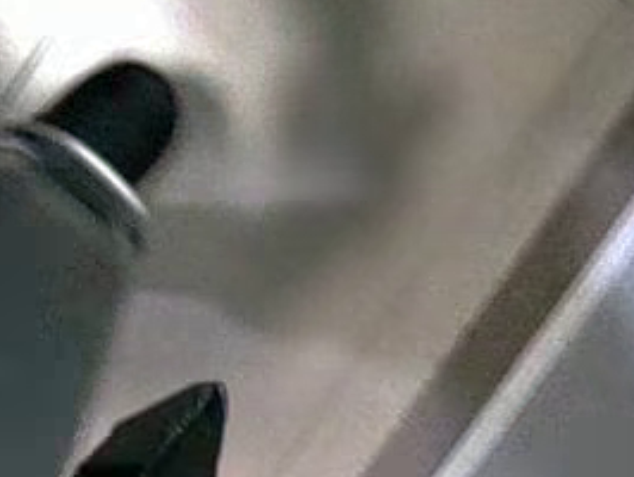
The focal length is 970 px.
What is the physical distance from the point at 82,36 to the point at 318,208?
19.5cm

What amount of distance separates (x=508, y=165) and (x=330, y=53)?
14.3 centimetres

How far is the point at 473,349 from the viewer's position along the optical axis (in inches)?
27.76

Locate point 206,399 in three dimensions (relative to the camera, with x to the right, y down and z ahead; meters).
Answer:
(-0.012, 0.018, 0.109)

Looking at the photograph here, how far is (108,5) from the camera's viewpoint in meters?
0.61

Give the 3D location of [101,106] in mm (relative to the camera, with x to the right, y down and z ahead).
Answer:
(-125, -77, 590)

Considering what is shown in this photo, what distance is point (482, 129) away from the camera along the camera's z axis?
2.154ft

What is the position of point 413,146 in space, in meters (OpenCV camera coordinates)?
(0.068, -0.063, 0.670)

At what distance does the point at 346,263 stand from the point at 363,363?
0.256 feet

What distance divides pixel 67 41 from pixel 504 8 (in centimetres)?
27.8

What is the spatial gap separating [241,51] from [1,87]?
15.2 cm

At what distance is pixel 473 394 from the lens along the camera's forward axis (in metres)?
0.67

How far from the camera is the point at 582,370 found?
577mm

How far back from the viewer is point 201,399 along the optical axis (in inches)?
4.26

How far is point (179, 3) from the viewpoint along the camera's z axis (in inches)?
24.16

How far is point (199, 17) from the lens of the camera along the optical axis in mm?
616

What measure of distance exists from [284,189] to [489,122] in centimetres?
15.1

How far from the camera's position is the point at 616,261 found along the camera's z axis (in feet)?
1.96
